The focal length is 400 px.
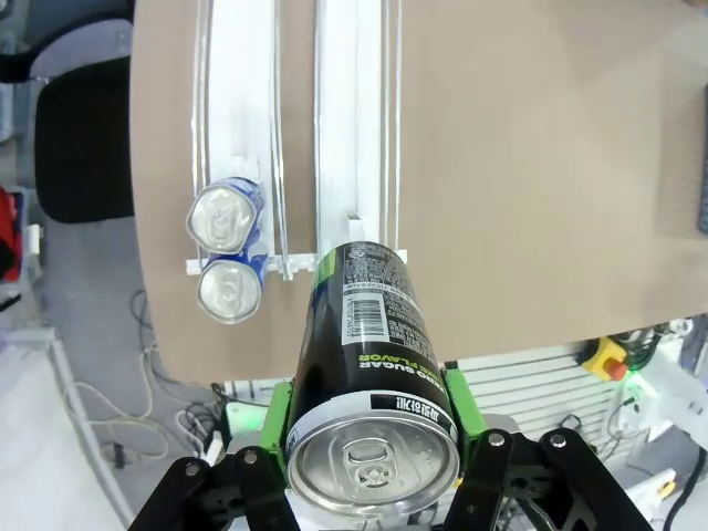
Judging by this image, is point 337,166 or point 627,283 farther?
point 627,283

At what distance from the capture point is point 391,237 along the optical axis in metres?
0.451

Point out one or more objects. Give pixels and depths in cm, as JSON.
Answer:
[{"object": "black can", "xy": [371, 364], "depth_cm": 11.8}]

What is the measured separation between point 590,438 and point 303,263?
85.6cm

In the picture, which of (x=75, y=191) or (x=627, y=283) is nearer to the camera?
(x=627, y=283)

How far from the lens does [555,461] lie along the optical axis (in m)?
0.090

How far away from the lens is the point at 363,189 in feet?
1.381

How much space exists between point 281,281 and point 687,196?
67.1cm

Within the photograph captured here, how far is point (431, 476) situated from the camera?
11.3 centimetres

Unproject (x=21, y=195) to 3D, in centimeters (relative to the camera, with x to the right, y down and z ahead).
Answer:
(-116.0, -31.1, 98.4)

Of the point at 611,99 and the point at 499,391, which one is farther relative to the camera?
the point at 499,391

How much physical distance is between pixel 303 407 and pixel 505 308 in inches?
17.63

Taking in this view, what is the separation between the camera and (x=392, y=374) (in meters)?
0.115

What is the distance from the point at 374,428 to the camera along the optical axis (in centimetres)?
10.6

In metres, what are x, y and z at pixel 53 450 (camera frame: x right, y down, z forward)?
(-1.246, 0.664, 1.175)

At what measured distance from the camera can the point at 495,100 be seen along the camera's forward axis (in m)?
0.417

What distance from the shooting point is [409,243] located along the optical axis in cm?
45.8

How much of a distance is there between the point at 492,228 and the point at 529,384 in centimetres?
42.2
